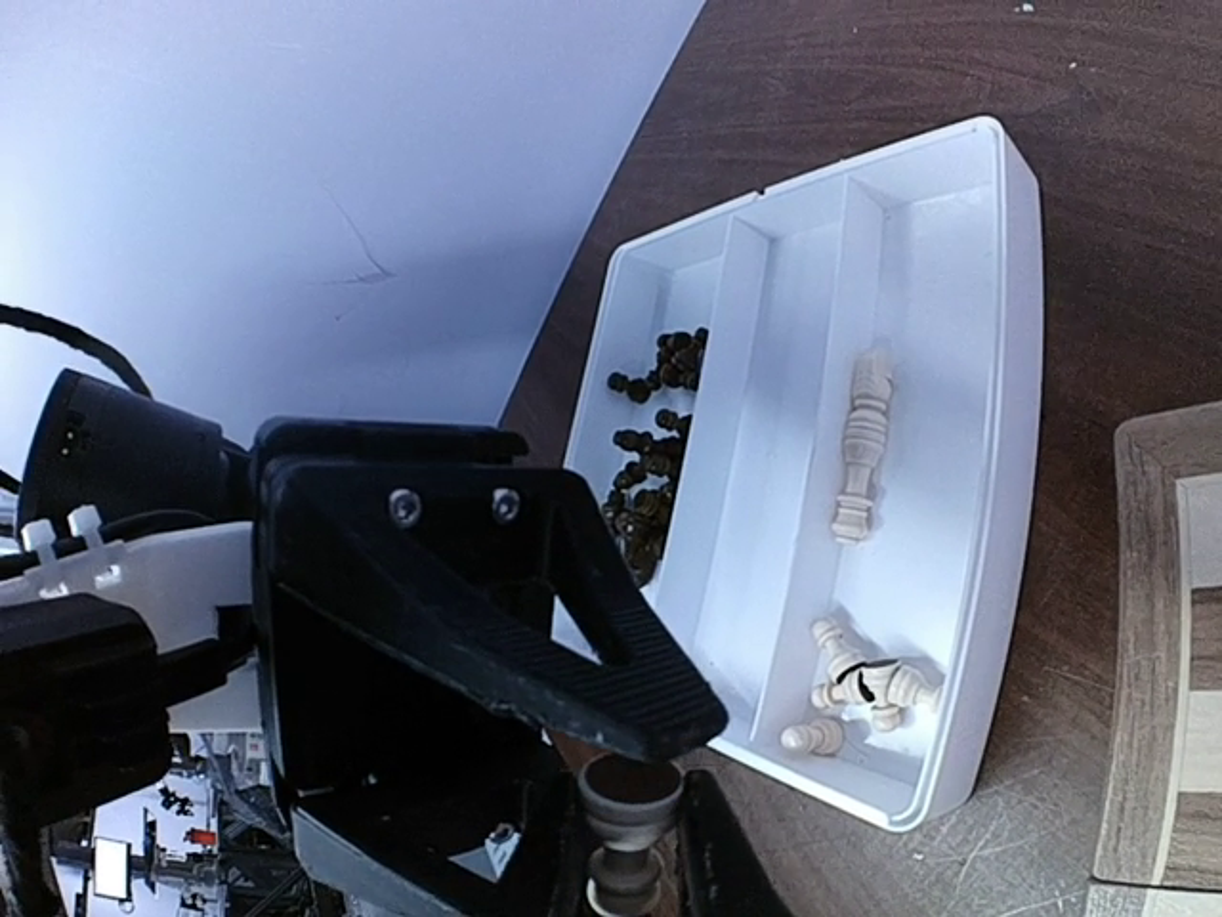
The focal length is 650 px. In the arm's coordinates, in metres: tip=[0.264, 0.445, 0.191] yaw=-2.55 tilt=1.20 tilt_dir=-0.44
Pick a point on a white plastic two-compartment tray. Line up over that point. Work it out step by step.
White plastic two-compartment tray: at (902, 249)
Spot straight below the gripper: (1022, 746)
Gap right in the image ≈ 0.008 m (measured parallel to the ground, though from here the point appears left of the landing spot)
Gap up in the image ≈ 0.221 m
Image right, in the arm's axes = (cos(yaw), sin(yaw)) = (cos(-2.55), sin(-2.55)) = (-0.830, -0.558)
Image up, in the arm's axes = (-sin(yaw), cos(yaw)) = (0.558, -0.830)
Move = gap right × image right + gap up × image up = 0.008 × (-0.830, -0.558) + 0.221 × (0.558, -0.830) = (0.117, -0.188) m
Target = tip + move = (0.264, 0.445) + (0.117, -0.188) = (0.381, 0.257) m
Distance to move = √(0.117² + (-0.188)²) = 0.221 m
Lined up before the move (within 0.02 m)? 0.221 ≥ 0.02, so no
